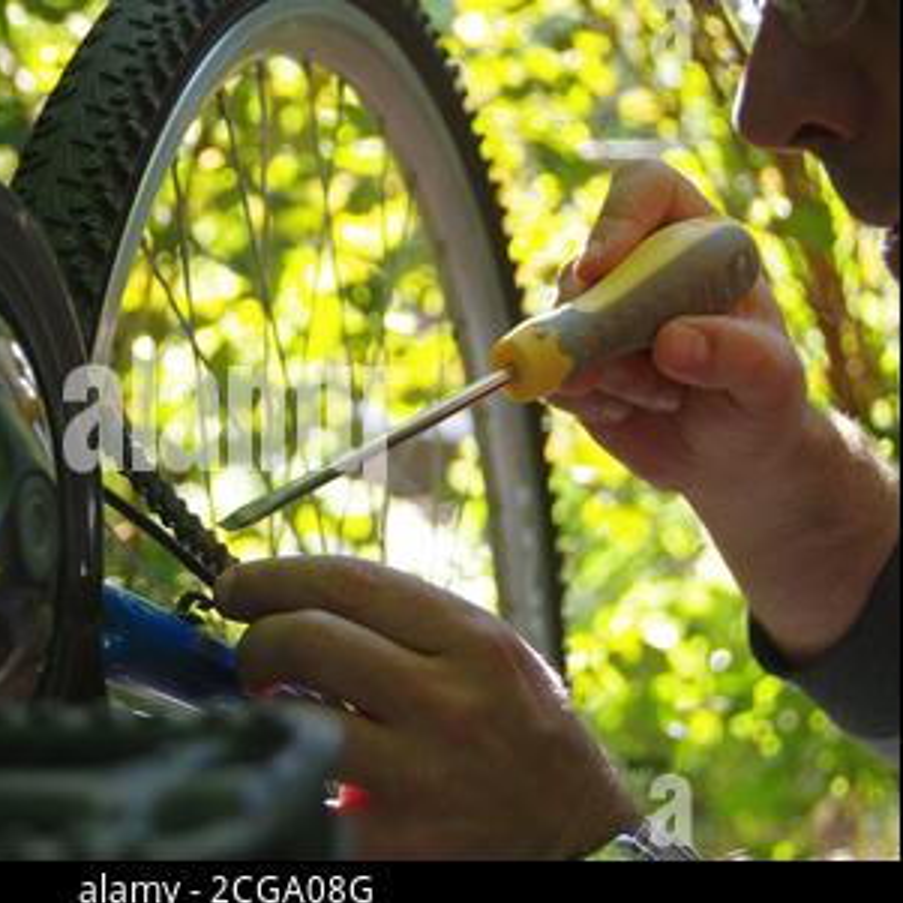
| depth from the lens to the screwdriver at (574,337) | 0.878m |
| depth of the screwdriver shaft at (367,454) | 0.927m |
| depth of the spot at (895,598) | 1.031m |
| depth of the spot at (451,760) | 0.834m |
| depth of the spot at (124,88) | 0.982m |
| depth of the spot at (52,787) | 0.573m |
